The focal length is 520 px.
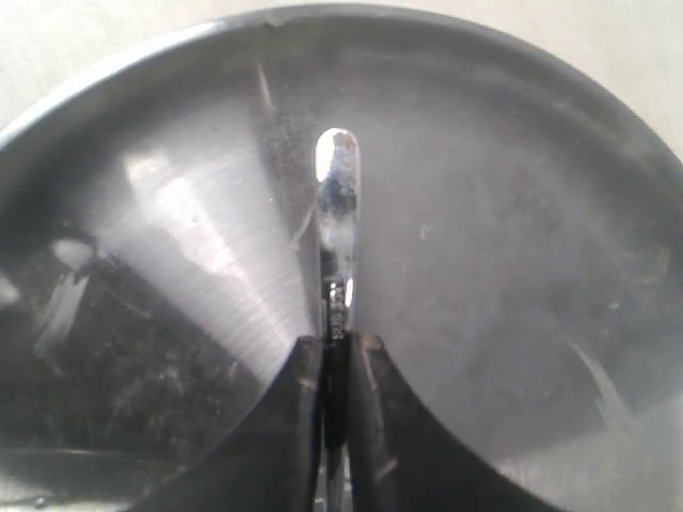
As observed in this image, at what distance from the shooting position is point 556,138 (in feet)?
0.538

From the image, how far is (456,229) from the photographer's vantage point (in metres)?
0.159

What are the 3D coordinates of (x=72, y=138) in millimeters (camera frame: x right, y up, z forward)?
(-62, 22, 122)

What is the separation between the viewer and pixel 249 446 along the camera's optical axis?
0.073m

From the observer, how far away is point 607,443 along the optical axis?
0.552ft

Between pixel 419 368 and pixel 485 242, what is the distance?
0.043 m

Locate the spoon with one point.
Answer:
(336, 202)

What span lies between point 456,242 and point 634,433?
0.087m

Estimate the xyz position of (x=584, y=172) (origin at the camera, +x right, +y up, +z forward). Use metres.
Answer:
(0.077, 0.019, 0.167)

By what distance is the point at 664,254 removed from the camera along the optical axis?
17.2cm

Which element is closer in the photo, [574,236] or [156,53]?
[156,53]

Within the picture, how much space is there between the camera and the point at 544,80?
0.158 meters

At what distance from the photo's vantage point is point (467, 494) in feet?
0.203

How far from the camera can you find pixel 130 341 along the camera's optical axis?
13.3 centimetres

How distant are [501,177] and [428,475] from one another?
0.114 meters

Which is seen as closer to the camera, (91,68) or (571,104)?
(91,68)

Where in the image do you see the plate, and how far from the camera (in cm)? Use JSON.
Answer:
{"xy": [512, 213], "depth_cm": 16.4}

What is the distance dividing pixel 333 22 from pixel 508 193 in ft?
0.240

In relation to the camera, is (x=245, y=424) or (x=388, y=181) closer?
(x=245, y=424)
